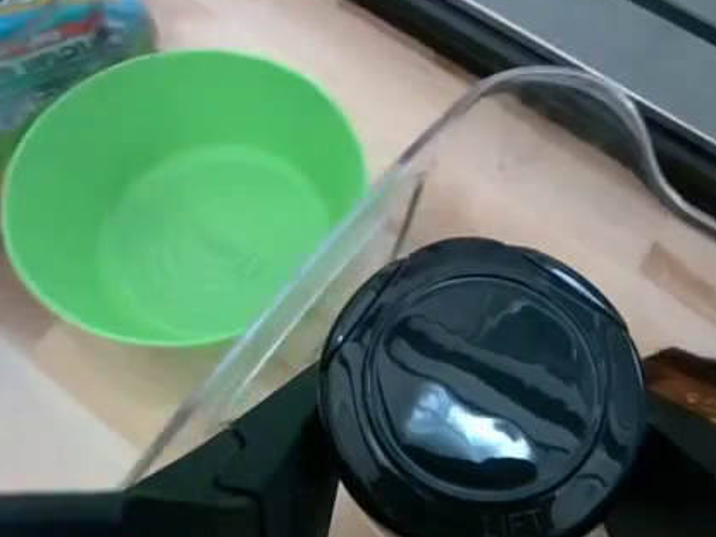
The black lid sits 0.034 m from the gripper's fingertips.
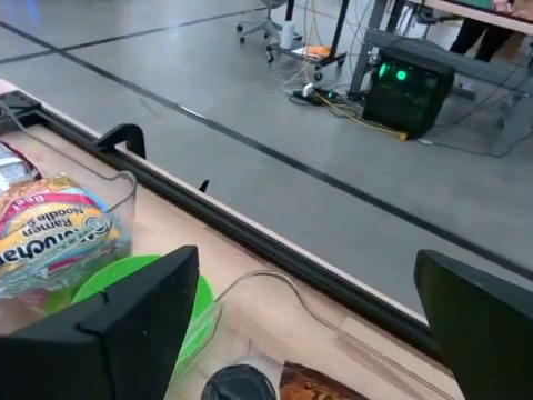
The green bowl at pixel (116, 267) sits 0.285 m from the gripper's fingertips.
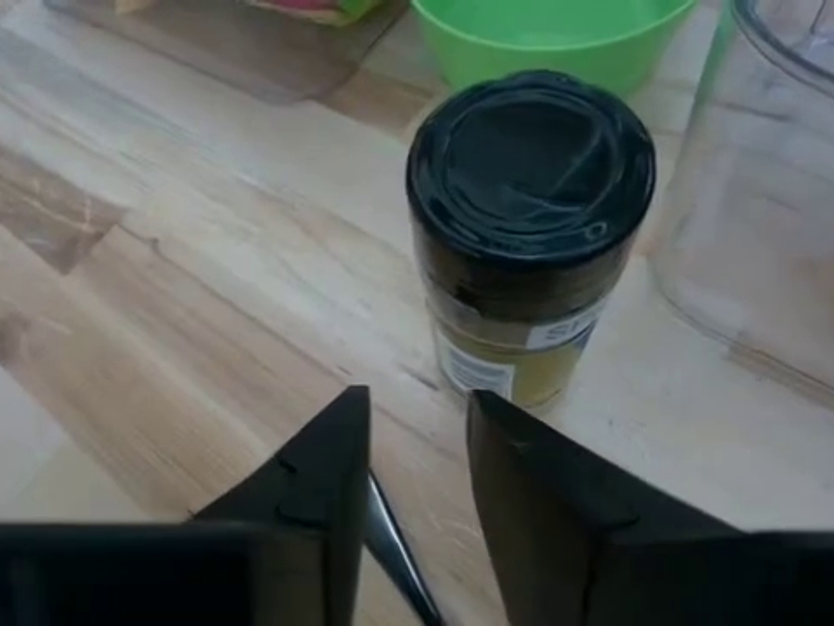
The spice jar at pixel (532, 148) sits 0.054 m from the gripper's fingertips.
